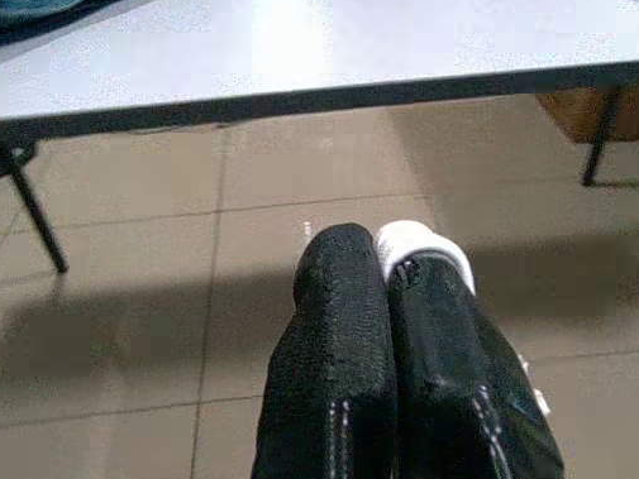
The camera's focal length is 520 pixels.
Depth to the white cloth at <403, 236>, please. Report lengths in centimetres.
approximately 8.6 cm
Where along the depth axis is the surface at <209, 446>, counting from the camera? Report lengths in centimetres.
approximately 83.8 cm
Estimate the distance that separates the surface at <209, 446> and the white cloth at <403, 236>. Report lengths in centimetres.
approximately 84.2 cm
